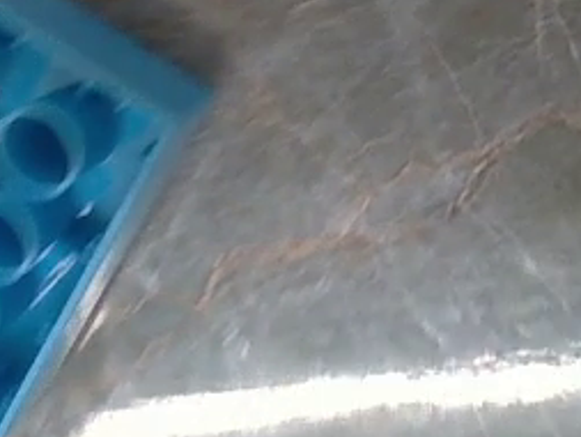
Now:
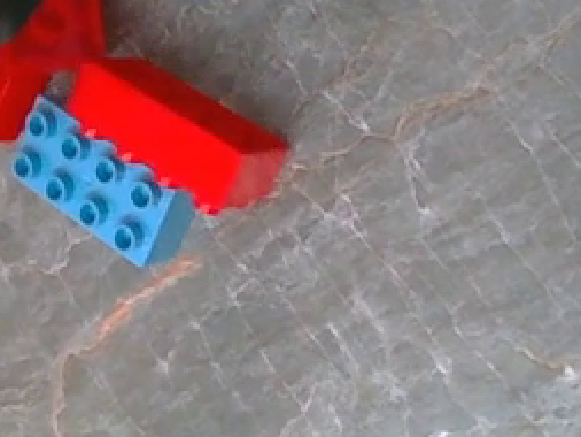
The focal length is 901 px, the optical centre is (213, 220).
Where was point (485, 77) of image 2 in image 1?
[362, 217]
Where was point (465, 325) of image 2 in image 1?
out of view
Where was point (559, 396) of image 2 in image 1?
out of view
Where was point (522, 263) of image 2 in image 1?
out of view
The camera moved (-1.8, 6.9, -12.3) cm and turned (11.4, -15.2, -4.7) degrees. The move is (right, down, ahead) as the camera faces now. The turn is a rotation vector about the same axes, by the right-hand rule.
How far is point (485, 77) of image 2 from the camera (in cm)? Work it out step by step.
In image 1: (362, 217)
Lens distortion: small
With the camera's turn undone = (362, 217) rotated by (-11.4, 15.2, 4.7) degrees = (624, 431)
Parallax in y = 431 − 77 = 354 px
Pixels from centre = 431 − 220 = 211 px
Depth = (focal length × move down − pixels from centre × move ahead) / parallax = (901 × 6.9 − 211 × (-12.3)) / 354 = (6216.9 − (-2595.3)) / 354 = 8812.2 / 354 = 24.9 cm
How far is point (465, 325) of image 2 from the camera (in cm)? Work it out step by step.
In image 1: out of view, so can't triangulate
Estimated depth ≈ 26.1 cm
